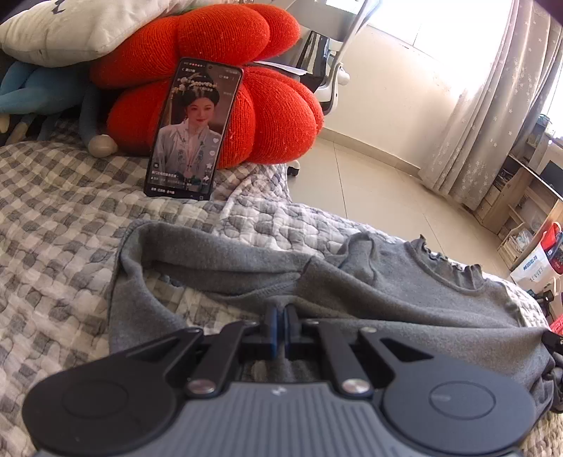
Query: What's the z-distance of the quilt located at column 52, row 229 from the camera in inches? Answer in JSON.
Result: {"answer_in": 7}
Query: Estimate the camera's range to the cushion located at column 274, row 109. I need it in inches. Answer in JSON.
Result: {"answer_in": 12}
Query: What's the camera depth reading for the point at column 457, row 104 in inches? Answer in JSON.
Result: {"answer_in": 58}
